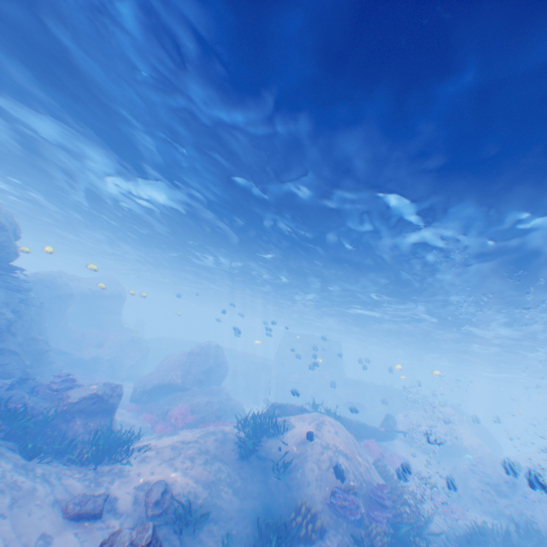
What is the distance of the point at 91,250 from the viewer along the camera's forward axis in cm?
3406

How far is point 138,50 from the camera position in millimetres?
7484

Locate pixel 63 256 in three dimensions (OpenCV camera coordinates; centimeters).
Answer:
(-3368, -268, 4391)

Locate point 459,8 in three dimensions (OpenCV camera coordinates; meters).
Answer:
(3.44, -4.92, 5.07)

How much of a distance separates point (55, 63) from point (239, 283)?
2296cm

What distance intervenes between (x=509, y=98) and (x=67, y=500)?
52.3 feet

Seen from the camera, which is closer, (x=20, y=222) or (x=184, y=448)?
(x=184, y=448)

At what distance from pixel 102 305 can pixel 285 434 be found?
27.7 meters

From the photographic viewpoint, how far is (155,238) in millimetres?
22578

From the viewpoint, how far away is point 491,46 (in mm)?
5469

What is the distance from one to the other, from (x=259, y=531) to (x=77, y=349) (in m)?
24.7

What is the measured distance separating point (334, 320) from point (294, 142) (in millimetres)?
30109

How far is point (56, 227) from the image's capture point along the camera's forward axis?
2770cm

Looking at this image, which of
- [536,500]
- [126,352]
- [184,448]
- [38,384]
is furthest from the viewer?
[126,352]

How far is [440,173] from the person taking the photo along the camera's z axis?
28.9 ft

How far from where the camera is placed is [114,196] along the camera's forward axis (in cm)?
1686

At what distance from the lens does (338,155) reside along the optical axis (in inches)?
360

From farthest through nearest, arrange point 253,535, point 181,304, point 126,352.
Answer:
1. point 181,304
2. point 126,352
3. point 253,535

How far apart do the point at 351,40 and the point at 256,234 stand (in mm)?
11506

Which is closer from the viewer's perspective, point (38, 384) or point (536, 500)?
point (38, 384)

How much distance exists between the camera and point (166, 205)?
16.2 metres

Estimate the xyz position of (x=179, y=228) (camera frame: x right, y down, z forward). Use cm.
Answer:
(-657, -315, 1919)

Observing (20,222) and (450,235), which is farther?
(20,222)
